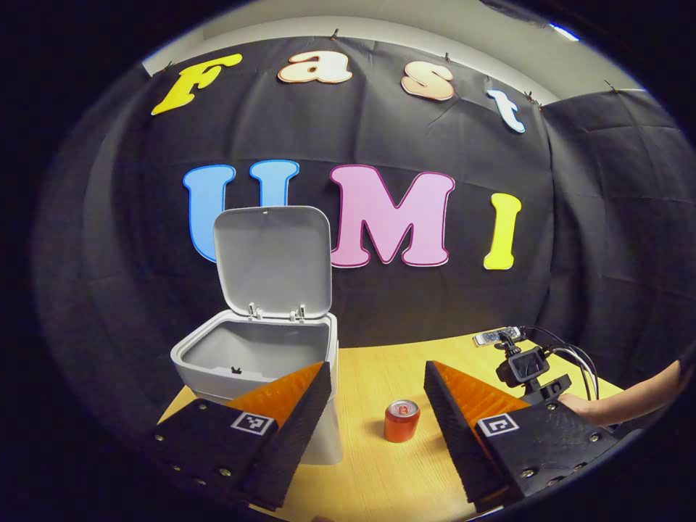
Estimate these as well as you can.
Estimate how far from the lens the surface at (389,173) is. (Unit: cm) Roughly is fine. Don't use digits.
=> fifty-eight centimetres
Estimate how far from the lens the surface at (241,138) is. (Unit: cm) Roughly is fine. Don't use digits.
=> fifty-one centimetres
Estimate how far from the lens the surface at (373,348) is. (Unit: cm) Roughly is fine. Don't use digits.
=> seventy-two centimetres
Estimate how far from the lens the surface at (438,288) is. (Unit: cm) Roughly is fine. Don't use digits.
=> sixty-seven centimetres
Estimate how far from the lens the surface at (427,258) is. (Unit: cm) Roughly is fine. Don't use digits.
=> sixty-four centimetres
